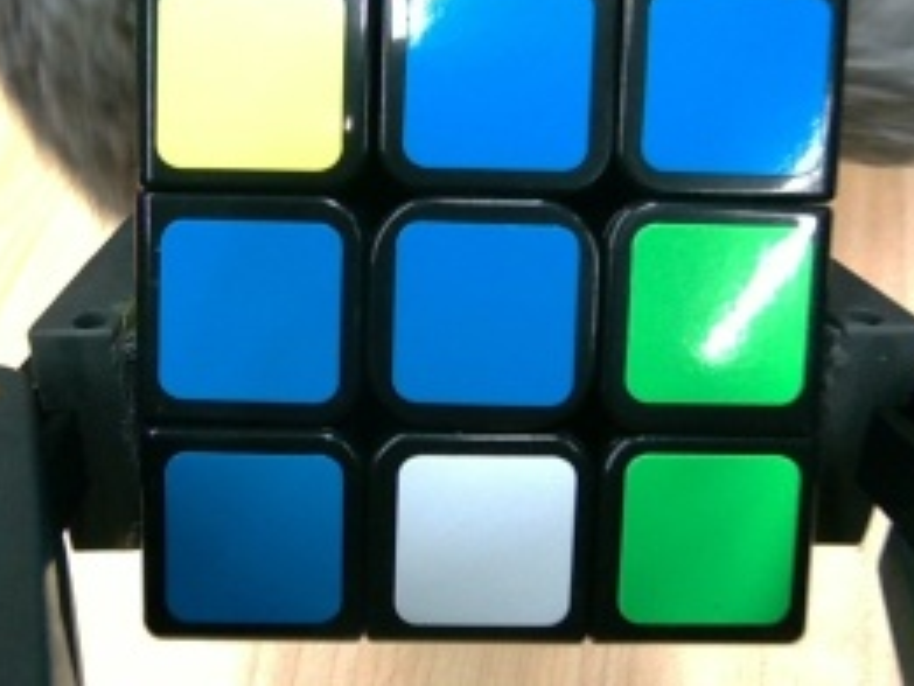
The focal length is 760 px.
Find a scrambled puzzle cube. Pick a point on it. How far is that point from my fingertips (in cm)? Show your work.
Where the fingertips would meet: pixel (460, 279), depth ≈ 11.2 cm
Scrambled puzzle cube: pixel (488, 162), depth ≈ 6.9 cm
Ahead = object depth - fingertip depth = 6.9 - 11.2 = -4.3 cm
Right of the fingertips ≈ -0.1 cm
Down from the fingertips ≈ -1.1 cm
Total distance = sqrt(ahead^2 + right^2 + down^2) = sqrt((-4.3)^2 + (-0.1)^2 + (-1.1)^2) = 4.4 cm
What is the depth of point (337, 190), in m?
0.070
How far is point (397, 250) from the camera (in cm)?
6.9
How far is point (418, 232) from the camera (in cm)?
6.9
